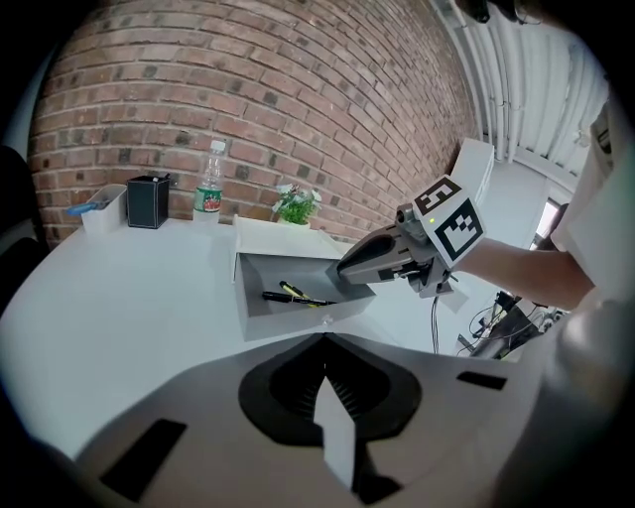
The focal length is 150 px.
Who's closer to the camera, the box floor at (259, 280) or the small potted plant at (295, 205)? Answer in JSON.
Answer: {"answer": "box floor"}
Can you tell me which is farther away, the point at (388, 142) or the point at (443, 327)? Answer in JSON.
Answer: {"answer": "point at (388, 142)"}
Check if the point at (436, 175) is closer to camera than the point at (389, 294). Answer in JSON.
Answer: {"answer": false}
